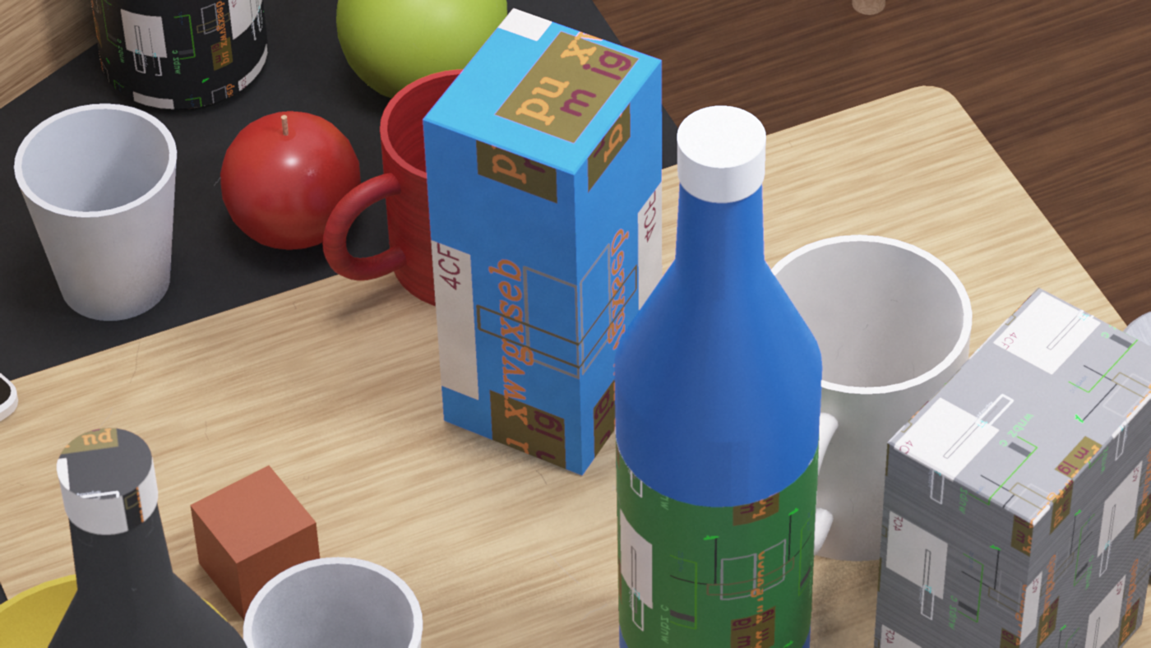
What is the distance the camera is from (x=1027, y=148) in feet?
9.571

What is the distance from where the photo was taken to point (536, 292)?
145.2 cm

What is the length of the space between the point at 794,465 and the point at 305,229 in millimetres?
352

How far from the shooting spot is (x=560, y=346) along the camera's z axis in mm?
1469

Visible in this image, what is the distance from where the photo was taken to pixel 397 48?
5.359 feet

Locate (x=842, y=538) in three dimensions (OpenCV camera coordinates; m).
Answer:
(0.110, 0.088, 1.478)

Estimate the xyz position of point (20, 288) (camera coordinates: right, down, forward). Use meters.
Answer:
(-0.248, -0.016, 1.606)

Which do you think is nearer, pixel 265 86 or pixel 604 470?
pixel 604 470

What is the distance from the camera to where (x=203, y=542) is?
1.474 meters

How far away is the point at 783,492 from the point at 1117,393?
0.431 ft

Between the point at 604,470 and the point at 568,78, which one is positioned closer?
the point at 568,78

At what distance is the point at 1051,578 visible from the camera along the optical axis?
1.339 metres

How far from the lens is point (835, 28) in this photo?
9.909ft

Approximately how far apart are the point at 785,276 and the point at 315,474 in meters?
0.221

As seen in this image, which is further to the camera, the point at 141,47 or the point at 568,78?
the point at 141,47

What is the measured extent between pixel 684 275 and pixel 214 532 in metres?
0.284

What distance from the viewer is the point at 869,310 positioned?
1.499 meters
